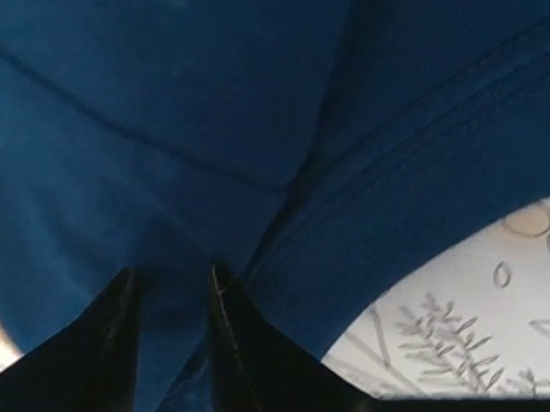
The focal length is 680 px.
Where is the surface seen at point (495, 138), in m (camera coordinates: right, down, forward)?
(0.035, -0.011, 0.113)

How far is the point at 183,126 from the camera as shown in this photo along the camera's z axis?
0.126m

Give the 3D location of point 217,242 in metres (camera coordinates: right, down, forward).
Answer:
(-0.012, 0.008, 0.142)

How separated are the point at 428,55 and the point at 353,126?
0.018 metres

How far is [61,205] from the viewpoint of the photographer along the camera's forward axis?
0.147 m

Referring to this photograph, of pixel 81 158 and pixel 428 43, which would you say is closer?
pixel 428 43

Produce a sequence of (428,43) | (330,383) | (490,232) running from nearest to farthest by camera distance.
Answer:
(330,383) < (428,43) < (490,232)

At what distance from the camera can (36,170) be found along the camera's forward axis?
0.142 meters

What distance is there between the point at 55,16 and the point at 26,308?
83 millimetres

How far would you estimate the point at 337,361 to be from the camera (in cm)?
16.2

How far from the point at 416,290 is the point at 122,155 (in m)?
0.065

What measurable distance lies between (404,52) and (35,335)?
4.68 inches

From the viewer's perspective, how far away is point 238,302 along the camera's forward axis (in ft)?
0.391

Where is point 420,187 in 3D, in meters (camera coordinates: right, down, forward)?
(0.025, -0.003, 0.121)

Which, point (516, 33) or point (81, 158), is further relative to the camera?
point (81, 158)

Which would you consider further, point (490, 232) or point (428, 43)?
point (490, 232)

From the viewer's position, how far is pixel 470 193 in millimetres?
120

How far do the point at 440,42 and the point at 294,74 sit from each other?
2.4 cm

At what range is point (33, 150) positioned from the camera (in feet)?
0.457

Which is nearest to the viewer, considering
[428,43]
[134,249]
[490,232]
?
[428,43]

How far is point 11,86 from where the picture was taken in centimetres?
13.0

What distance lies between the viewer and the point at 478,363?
0.495 ft

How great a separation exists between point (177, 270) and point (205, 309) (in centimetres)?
1.3
